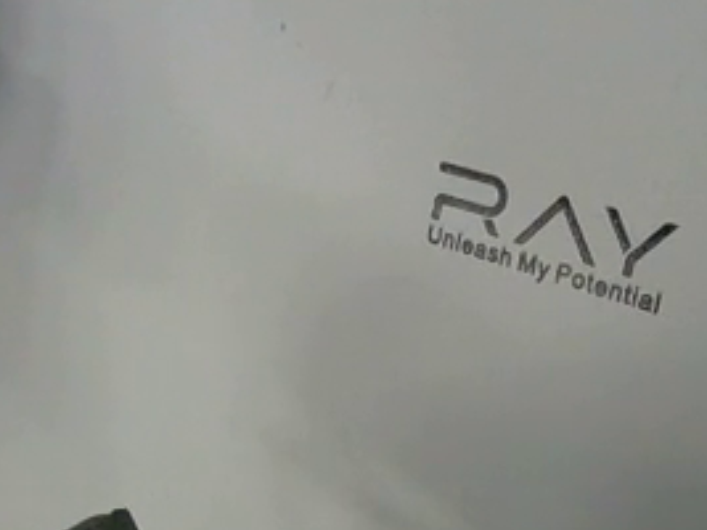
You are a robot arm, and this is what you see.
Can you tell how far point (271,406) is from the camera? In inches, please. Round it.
Around 8 inches
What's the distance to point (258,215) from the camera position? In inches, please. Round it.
Around 8 inches
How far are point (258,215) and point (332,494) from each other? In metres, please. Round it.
Around 0.05 metres
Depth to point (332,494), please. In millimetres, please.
Around 190 millimetres
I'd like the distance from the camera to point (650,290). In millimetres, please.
Around 148 millimetres
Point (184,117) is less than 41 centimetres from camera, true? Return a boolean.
True
